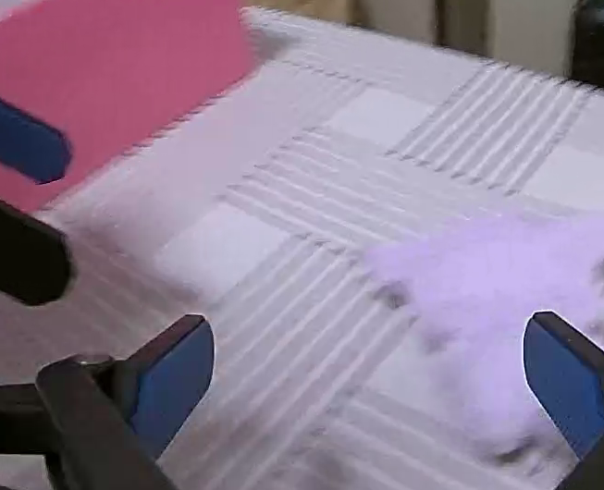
Please tell me the depth of the spot at pixel (354,212) as seen from the camera. ~32.5cm
Please tell me the depth of the spot at pixel (246,170) as seen from the camera. ~36.1cm
Please tell me the depth of the spot at pixel (228,191) as seen from the camera. ~34.7cm
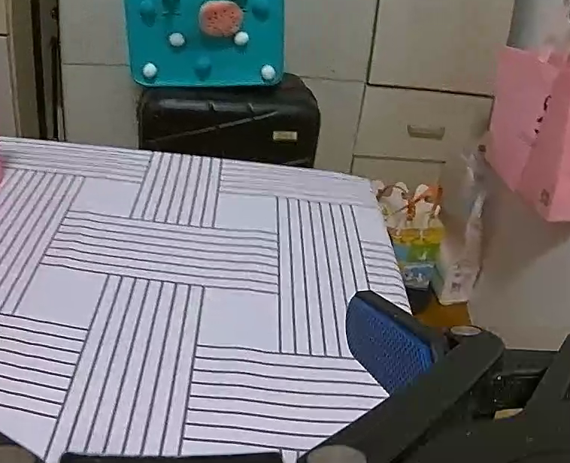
Please tell me the depth of the spot at pixel (407,87) as seen from the camera. ~126.2cm
Please tell me the depth of the spot at pixel (228,429) as seen from the camera. ~30.3cm
Please tell me the depth of the spot at pixel (301,67) as seen from the camera. ~121.0cm
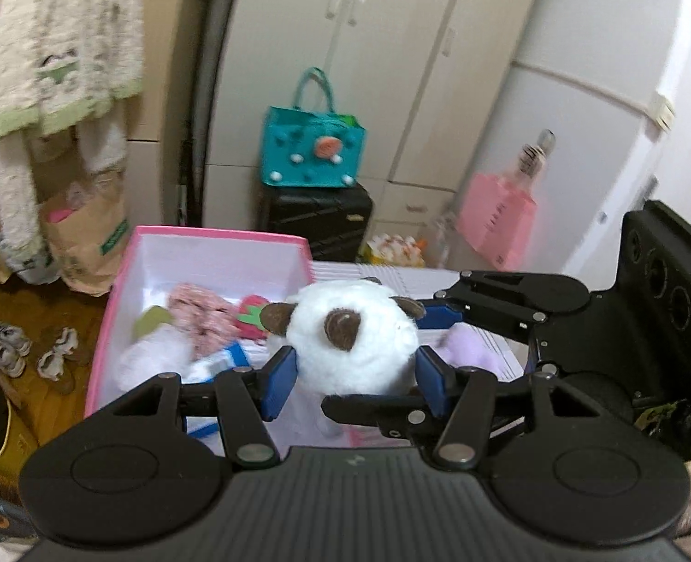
Please tell me the depth of the spot at pixel (312,86) as seen from the camera. ~95.2cm
Please tell me the depth of the spot at pixel (536,217) as seen from the camera. ~100.0cm
Please tell me the depth of the spot at pixel (510,263) as seen from the camera. ~105.9cm
